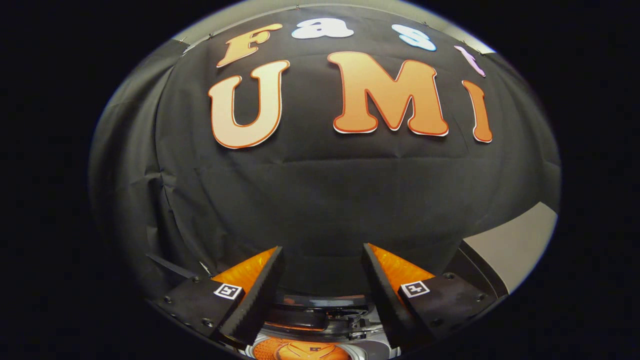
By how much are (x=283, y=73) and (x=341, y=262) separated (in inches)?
31.52

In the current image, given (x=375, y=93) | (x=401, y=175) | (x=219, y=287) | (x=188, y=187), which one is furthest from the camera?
(x=188, y=187)

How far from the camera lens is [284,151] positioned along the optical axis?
469 millimetres

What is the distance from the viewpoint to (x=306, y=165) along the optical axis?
18.72 inches

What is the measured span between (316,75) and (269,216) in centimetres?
55.1

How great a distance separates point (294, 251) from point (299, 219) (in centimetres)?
17.3

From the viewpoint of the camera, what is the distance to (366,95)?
0.38 meters

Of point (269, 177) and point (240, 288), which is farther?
point (269, 177)

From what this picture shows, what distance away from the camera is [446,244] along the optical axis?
1.715 feet

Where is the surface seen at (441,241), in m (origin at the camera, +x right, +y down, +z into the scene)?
(0.488, 0.265, 0.520)

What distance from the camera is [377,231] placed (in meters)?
0.53

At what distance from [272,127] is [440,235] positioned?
0.76 metres

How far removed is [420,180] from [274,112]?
51.1 centimetres

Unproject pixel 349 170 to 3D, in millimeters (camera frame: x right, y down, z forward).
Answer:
(71, -52, 468)

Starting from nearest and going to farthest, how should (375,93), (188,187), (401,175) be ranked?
(375,93) → (401,175) → (188,187)

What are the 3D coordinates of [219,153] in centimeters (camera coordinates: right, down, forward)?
(-38.1, -13.6, 49.6)

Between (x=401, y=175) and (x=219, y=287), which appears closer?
(x=219, y=287)

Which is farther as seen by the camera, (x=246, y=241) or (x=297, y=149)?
(x=246, y=241)

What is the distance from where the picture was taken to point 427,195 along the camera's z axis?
470 mm

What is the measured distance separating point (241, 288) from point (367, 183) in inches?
17.79

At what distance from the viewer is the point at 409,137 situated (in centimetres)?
41.8

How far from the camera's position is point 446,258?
1.792 feet

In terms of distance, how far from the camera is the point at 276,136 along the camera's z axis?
17.85 inches
